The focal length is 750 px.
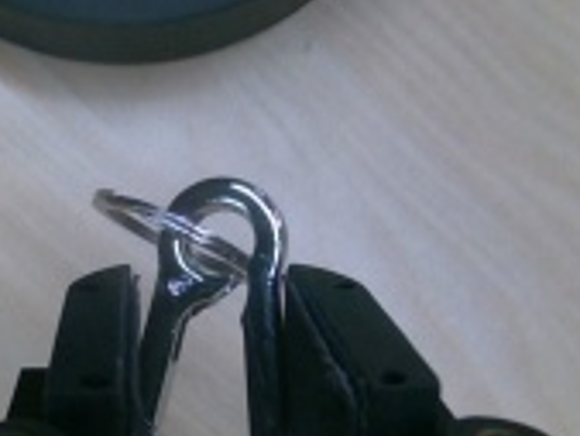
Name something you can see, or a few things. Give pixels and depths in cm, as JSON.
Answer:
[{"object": "silver carabiner", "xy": [207, 365], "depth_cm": 18.4}]

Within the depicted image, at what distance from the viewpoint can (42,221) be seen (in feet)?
0.592

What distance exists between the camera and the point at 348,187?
19.6cm

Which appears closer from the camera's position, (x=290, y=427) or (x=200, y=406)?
(x=290, y=427)

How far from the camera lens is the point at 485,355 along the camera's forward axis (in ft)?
0.649

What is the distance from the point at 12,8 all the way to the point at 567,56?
0.139 m

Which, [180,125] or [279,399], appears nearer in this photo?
[279,399]

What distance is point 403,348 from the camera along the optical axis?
0.278 ft

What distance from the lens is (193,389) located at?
0.182m

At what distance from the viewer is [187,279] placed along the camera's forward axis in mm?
107

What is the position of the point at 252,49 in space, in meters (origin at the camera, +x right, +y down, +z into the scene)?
(-0.010, -0.042, 0.195)

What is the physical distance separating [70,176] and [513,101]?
0.373ft

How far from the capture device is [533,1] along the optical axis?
210 mm

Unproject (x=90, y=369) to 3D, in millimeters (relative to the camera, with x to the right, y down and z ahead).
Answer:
(-21, 16, 77)

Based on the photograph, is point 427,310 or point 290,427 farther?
point 427,310

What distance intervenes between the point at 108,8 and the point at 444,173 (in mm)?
95

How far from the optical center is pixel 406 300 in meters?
0.195

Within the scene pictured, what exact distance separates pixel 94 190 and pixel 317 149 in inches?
2.25
